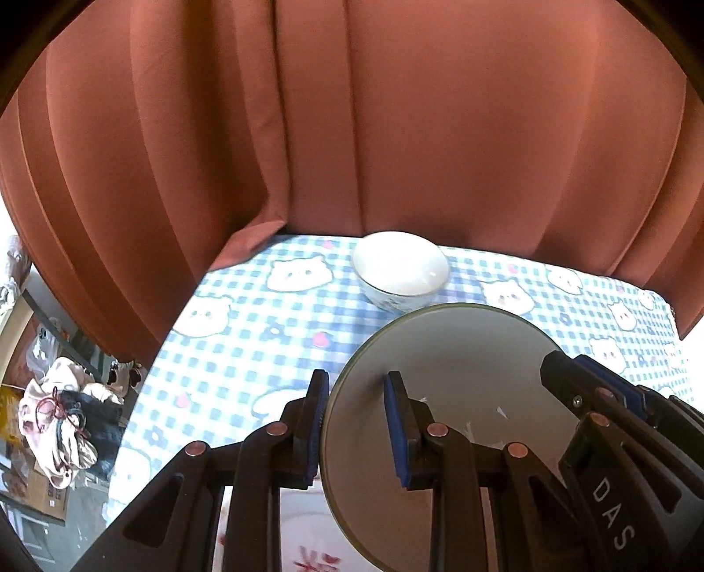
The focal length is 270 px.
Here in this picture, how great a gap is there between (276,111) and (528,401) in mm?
387

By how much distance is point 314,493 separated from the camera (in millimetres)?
182

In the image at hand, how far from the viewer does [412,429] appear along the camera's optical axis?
0.243 ft

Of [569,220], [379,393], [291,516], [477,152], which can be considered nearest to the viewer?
[379,393]

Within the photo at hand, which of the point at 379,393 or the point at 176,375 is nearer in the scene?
the point at 379,393

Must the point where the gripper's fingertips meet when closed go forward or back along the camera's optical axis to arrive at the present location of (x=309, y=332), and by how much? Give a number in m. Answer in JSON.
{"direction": "forward", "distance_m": 0.210}

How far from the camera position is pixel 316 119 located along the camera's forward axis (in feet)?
0.953

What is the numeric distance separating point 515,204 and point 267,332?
1.432 feet

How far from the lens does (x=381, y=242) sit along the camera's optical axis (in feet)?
1.198

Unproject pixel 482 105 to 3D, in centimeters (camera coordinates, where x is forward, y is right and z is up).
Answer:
(25.7, 17.2, 27.1)

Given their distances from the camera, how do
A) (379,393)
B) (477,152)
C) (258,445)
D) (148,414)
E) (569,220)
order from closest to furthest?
(258,445) < (379,393) < (148,414) < (477,152) < (569,220)

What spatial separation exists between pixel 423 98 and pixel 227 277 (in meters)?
0.396

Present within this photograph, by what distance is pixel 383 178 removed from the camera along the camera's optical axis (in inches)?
14.88

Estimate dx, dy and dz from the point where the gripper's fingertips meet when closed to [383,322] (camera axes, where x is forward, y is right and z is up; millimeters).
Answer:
(222, 38, 15)

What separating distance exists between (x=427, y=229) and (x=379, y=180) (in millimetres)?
125

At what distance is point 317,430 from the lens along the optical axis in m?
0.083

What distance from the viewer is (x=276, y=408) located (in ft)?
0.898

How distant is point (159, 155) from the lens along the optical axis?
0.288 metres

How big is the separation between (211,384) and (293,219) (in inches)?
11.88

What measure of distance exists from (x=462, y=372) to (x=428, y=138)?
0.331 metres

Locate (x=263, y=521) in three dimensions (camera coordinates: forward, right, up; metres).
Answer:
(0.042, -0.020, -0.046)

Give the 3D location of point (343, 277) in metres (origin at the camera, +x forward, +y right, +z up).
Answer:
(0.408, -0.017, 0.046)

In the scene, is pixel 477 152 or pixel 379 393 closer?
pixel 379 393

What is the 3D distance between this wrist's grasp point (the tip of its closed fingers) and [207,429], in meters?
0.228

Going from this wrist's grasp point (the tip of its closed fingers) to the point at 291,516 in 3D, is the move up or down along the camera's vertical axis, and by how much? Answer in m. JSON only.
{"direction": "down", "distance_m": 0.143}

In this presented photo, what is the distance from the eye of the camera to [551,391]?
9.5 centimetres
